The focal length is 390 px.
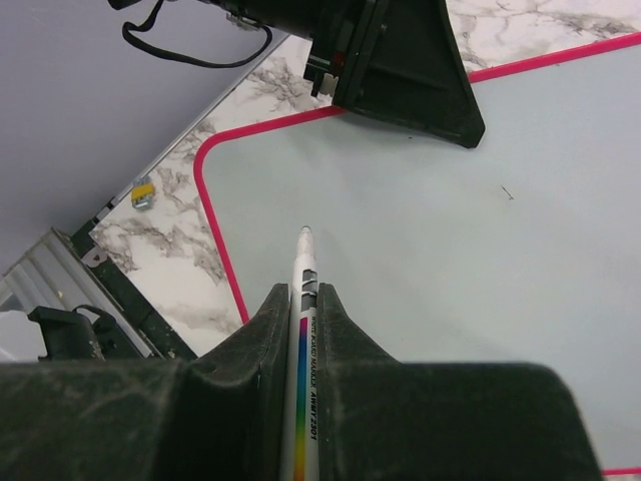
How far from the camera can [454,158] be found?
22.5 cm

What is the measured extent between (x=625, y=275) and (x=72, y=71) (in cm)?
60.2

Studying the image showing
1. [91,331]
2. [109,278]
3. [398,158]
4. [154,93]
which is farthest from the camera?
[154,93]

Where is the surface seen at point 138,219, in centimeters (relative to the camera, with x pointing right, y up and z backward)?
(-25.5, 3.2, -54.1)

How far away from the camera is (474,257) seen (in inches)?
9.58

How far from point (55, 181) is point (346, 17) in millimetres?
532

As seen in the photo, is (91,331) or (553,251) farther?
(91,331)

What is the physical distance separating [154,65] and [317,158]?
446 mm

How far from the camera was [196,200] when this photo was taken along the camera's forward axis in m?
0.53

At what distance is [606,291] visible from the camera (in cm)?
24.3

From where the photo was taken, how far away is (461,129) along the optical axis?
209 mm

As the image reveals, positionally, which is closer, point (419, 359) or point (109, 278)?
point (419, 359)

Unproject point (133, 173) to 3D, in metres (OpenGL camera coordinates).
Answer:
(-0.299, 0.109, -0.616)

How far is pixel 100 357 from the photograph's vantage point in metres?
0.35

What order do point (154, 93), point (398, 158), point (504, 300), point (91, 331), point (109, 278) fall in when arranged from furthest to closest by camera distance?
point (154, 93)
point (109, 278)
point (91, 331)
point (504, 300)
point (398, 158)

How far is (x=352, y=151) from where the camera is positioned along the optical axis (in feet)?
0.75

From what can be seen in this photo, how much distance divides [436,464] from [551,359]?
0.28 m

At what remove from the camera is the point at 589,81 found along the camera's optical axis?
0.664ft

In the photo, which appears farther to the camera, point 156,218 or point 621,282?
point 156,218

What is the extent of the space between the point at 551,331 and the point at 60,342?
371 millimetres

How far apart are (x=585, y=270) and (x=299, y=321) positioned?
0.681 ft

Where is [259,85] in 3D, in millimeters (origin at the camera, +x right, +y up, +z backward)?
(-97, 241, -601)

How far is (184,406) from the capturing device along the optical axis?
0.116 ft
